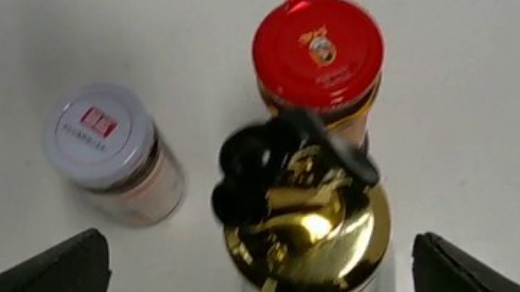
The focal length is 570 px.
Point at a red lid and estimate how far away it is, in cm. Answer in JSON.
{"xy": [317, 51], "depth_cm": 27.9}
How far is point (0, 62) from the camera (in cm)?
45.3
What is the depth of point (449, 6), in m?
0.443
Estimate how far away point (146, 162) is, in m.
0.327
